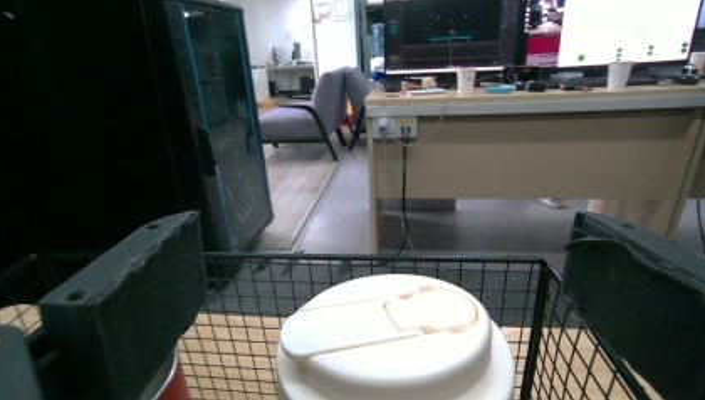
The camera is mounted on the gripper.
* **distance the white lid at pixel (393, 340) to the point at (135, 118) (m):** 1.27
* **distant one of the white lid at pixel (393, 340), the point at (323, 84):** point at (323, 84)
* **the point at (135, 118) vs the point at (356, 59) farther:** point at (356, 59)
